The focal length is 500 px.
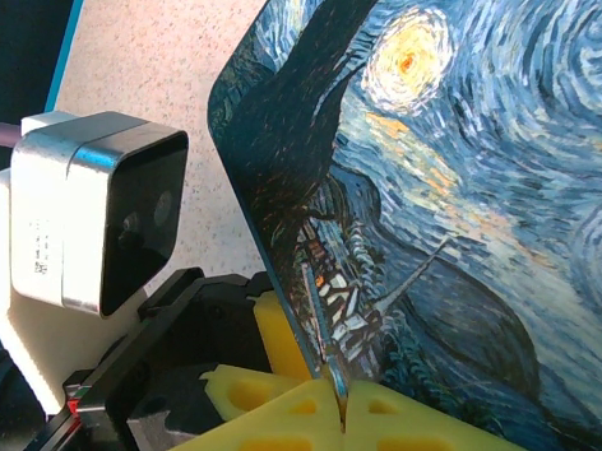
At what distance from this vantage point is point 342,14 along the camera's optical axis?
0.121 m

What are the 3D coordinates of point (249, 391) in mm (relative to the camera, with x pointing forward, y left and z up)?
(126, 13, -42)

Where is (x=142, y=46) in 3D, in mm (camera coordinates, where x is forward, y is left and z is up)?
(410, 127, 145)

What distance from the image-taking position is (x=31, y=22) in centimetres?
59.8

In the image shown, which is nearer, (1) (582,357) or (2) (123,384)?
(1) (582,357)

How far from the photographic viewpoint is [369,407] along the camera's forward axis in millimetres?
80

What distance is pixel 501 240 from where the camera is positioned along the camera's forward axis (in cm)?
8.4

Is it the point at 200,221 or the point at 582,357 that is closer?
the point at 582,357

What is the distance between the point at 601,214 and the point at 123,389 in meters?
0.114

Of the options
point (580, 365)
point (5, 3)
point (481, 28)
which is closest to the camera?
point (580, 365)

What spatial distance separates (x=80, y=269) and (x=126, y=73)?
35.3cm

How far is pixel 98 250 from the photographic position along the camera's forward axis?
0.113m

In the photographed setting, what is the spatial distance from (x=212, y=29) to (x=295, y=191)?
0.243 meters

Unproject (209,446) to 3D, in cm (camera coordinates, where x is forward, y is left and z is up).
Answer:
(6.9, 1.2, -3.0)

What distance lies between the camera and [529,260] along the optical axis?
8.0cm

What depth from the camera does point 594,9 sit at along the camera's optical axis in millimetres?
78

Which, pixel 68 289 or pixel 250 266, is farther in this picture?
pixel 250 266

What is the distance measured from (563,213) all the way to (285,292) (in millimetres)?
67

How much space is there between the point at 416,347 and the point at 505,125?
1.72 inches

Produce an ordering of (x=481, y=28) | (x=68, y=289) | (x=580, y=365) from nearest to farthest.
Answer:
(x=580, y=365) < (x=481, y=28) < (x=68, y=289)

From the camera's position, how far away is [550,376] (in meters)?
0.074

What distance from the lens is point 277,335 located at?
15.7 cm

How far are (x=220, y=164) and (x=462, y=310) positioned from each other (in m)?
0.227
